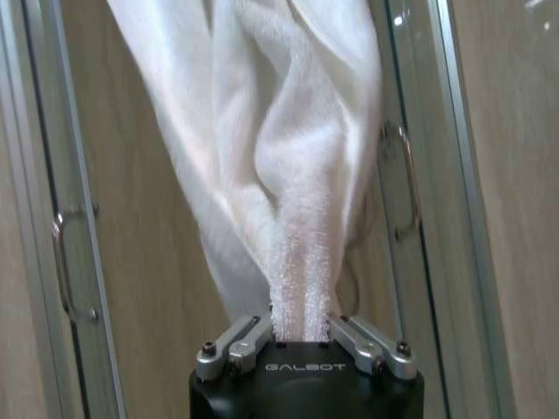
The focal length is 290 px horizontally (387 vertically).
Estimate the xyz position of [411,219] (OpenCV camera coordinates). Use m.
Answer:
(0.205, 0.012, 0.445)

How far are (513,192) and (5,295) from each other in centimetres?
84.2

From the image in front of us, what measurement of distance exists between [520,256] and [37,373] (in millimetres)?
823

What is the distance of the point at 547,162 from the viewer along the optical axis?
46.0cm

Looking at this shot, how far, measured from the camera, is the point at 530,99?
46.4cm

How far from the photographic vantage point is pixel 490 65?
478 mm

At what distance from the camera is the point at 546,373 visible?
47.6 cm

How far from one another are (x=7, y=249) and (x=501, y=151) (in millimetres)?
820

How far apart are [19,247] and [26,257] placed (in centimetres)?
1.7

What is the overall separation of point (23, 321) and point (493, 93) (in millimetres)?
825

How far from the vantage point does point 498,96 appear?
1.562ft

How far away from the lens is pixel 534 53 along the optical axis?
461mm

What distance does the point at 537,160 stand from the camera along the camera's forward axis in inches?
18.27

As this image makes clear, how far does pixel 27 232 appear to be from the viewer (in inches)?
18.66

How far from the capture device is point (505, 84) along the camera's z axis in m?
0.473

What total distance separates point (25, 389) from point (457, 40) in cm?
85.4

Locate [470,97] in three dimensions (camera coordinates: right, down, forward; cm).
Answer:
(32.5, -14.3, 48.8)

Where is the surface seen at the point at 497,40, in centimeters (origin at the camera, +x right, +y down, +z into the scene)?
(35.8, -20.8, 47.4)
